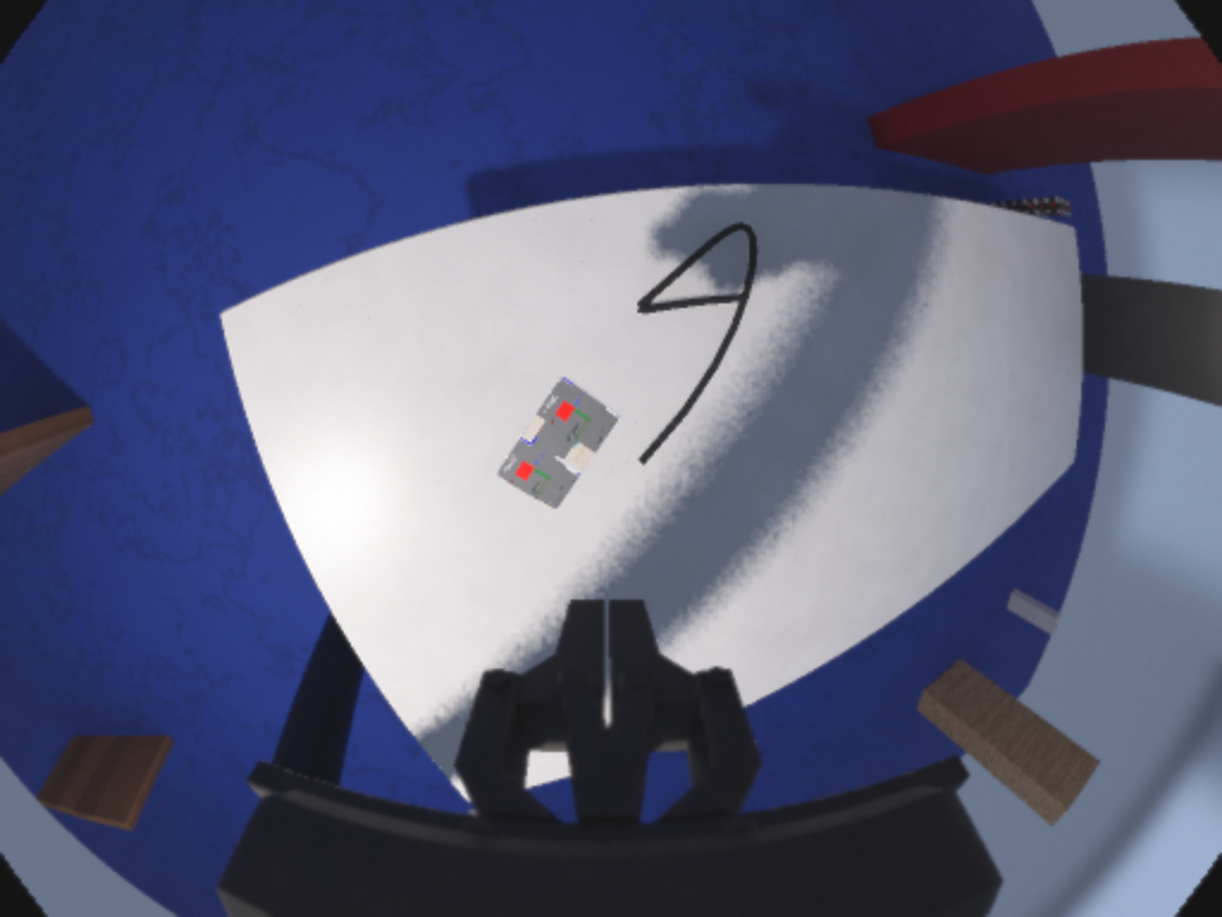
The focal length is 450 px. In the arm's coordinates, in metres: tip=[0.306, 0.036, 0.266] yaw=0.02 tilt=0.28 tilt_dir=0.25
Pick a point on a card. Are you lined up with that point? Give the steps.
Card: pixel (557, 445)
Where the gripper would land: (521, 436)
Gap right in the image ≈ 0.026 m
Gap up in the image ≈ -0.009 m
Image right, in the arm's axes = (cos(yaw), sin(yaw)) = (cos(0.02), sin(0.02)) = (1.000, 0.020)
Image up, in the arm's axes = (-sin(yaw), cos(yaw)) = (-0.020, 1.000)
Move = gap right · image right + gap up · image up = 0.026 · (1.000, 0.020) + (-0.009) · (-0.020, 1.000) = (0.026, -0.008) m
New position = tip + move = (0.306, 0.036) + (0.026, -0.008) = (0.332, 0.028) m
Length of the move = √(0.026² + (-0.008)²) = 0.027 m
Lined up (within 0.02 m)? 0.027 ≥ 0.02, so no
